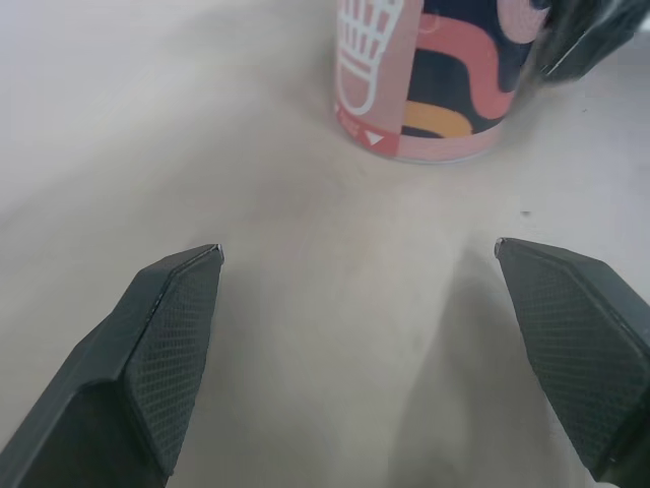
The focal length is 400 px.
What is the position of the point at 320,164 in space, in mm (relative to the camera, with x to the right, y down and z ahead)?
(-1, -28, 140)

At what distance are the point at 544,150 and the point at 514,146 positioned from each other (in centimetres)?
1.1

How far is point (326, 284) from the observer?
4.27 inches

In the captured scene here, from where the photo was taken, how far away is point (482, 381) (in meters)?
0.092

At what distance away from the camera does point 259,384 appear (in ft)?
0.294

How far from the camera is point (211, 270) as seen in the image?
0.094 m

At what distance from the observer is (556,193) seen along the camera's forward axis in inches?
5.08

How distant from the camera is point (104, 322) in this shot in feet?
0.212

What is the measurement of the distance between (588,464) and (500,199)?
0.082 m

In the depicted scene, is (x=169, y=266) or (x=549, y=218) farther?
(x=549, y=218)

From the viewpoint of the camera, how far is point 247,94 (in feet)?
0.549

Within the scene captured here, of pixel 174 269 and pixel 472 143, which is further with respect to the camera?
pixel 472 143

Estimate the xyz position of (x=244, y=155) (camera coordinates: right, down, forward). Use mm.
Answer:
(-28, -31, 141)

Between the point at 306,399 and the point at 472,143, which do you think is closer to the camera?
the point at 306,399

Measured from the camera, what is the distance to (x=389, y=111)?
12.9cm

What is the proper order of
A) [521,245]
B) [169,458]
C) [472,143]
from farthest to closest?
[472,143]
[521,245]
[169,458]

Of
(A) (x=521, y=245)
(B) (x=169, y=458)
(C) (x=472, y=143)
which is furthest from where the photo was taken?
(C) (x=472, y=143)

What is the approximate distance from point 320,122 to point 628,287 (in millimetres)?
118

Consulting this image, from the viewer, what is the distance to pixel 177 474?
0.074 meters

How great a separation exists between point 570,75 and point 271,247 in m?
0.115

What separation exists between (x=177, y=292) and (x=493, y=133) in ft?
0.393

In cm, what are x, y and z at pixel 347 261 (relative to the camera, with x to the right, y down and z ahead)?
(0.7, 0.5, 11.3)

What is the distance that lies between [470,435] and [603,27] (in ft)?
0.408
